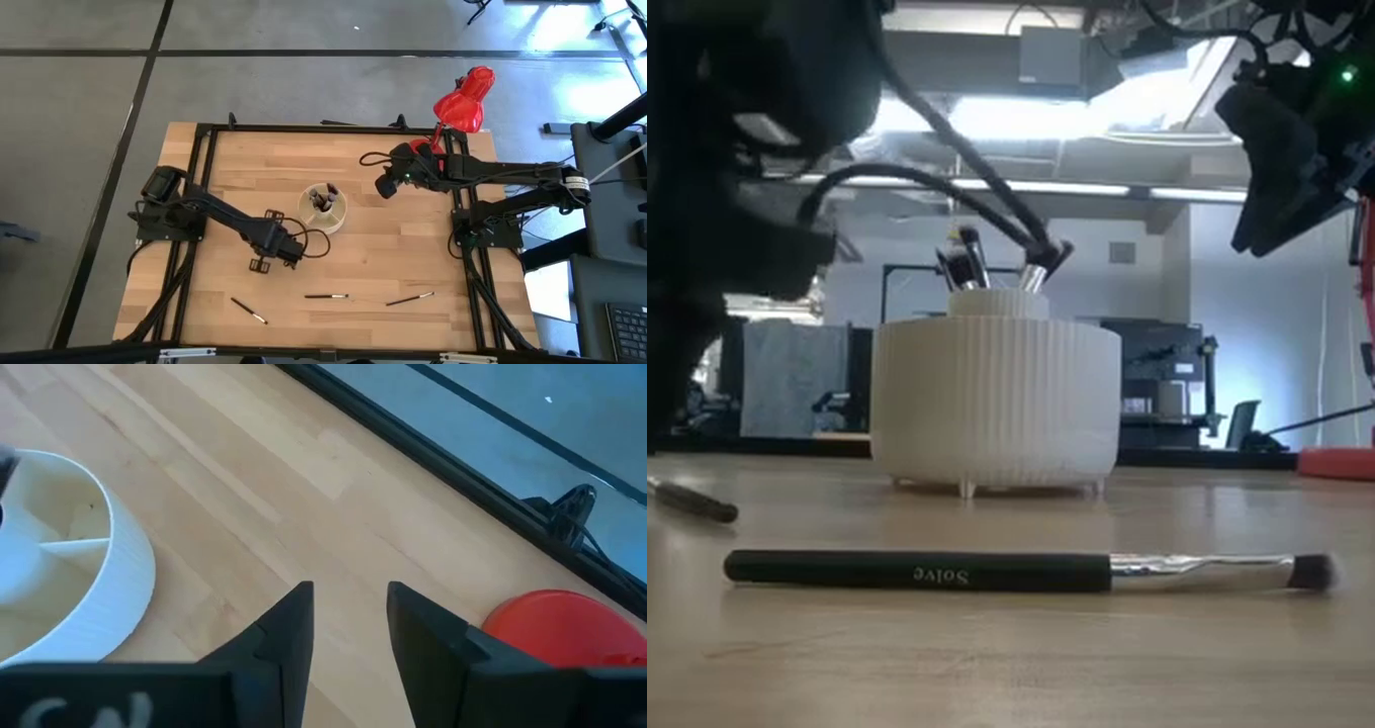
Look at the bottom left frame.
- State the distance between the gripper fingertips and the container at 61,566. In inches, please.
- around 8.5 in
